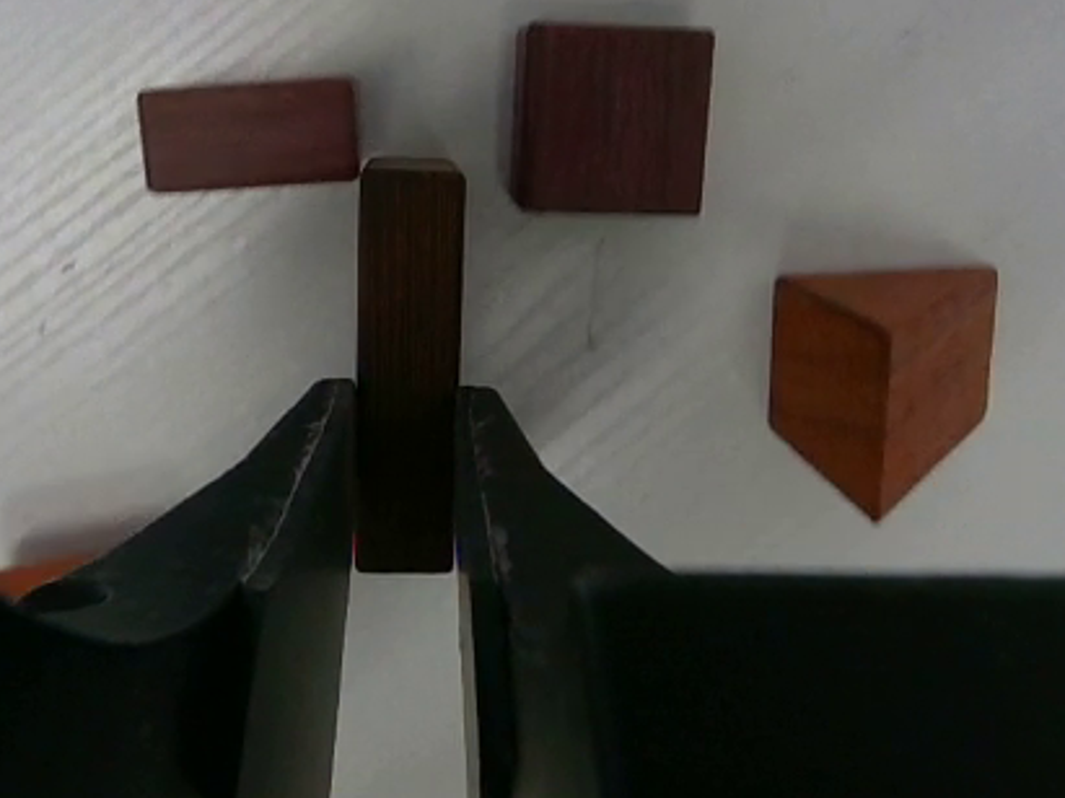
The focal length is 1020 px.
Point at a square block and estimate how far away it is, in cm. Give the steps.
Position in the image: (607, 94)
Edges: (514, 115), (705, 124)
Size in pixels = sqrt((705 - 514)**2 + (124 - 115)**2) = 191 px
True size ~ 3.0 cm
Depth = focal length * true size / size in pixels = 1020 * 3.0 / 191 = 16.0 cm
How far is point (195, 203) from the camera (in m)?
0.169
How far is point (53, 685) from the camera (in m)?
0.044
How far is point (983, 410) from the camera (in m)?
0.184
